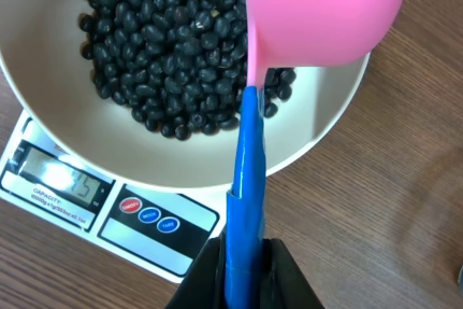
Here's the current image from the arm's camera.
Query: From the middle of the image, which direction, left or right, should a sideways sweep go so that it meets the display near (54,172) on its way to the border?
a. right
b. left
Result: b.
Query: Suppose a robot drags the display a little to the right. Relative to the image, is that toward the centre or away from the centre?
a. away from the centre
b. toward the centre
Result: b.
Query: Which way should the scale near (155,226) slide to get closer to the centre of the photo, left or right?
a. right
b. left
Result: a.
